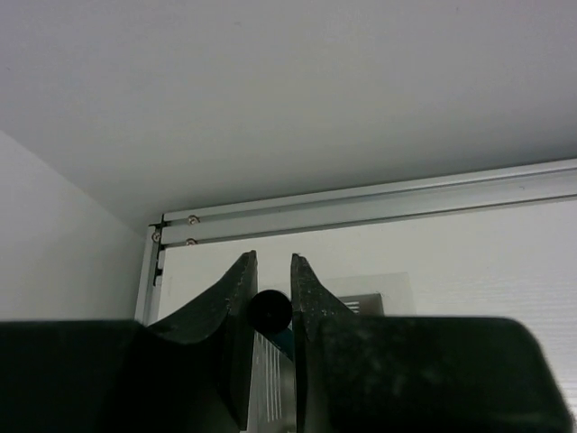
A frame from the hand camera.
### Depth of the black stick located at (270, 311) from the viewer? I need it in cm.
From the viewpoint of this photo, the black stick located at (270, 311) is 13 cm away.

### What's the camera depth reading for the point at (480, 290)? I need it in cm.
The point at (480, 290) is at a depth of 30 cm.

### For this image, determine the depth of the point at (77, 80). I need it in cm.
Looking through the camera, the point at (77, 80) is about 28 cm away.

